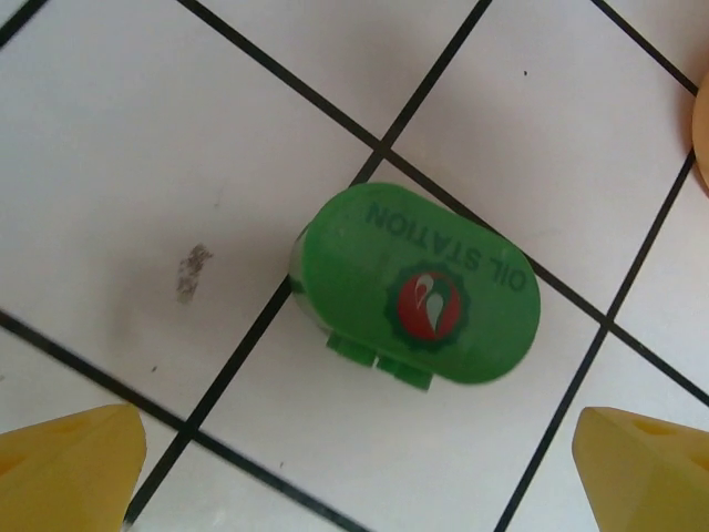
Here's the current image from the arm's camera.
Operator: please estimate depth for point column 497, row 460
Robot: 14.0 cm
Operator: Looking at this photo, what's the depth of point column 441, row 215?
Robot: 10.7 cm
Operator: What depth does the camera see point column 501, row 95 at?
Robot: 14.9 cm
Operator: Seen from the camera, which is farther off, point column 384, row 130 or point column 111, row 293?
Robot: Point column 384, row 130
